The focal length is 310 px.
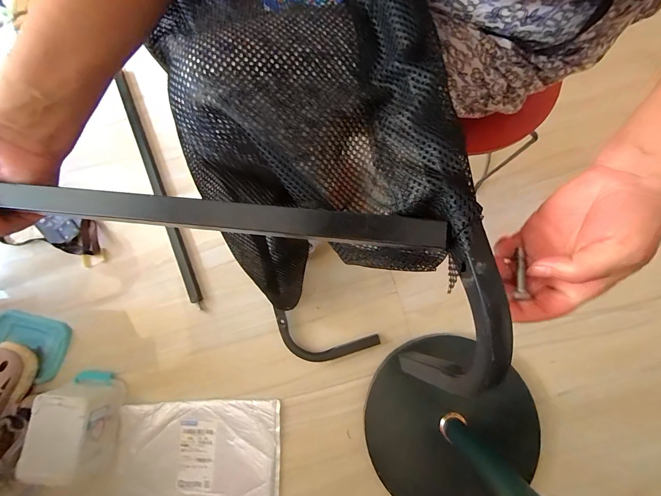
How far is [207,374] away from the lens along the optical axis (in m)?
0.690

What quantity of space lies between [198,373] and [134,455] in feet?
0.626

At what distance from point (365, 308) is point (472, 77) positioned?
1.661ft

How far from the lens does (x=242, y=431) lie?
0.640 m

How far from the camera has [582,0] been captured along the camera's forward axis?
255 mm

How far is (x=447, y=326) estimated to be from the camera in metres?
0.642

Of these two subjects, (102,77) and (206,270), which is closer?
(102,77)

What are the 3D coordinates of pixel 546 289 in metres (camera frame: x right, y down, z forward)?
(0.169, 0.032, 0.238)

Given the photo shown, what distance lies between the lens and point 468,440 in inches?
23.27

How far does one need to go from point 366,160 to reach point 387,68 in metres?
0.076

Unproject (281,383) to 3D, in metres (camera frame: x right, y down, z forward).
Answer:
(-0.103, 0.286, 0.662)

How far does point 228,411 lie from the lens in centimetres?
65.2

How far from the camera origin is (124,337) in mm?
699

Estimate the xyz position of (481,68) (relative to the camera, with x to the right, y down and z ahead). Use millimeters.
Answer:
(147, -175, 290)

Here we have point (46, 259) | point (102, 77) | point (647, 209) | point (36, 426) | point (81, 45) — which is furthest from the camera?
point (46, 259)

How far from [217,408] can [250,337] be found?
15.3 centimetres

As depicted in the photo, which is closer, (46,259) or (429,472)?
(429,472)

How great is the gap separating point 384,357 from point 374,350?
26mm

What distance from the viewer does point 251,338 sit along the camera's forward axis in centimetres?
69.4

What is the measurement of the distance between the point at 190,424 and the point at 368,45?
75.1cm

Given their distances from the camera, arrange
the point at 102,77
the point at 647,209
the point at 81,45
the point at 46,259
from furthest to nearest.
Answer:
the point at 46,259 → the point at 102,77 → the point at 81,45 → the point at 647,209

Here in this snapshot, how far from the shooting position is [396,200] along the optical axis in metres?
0.229

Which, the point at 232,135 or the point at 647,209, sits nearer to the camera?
the point at 647,209
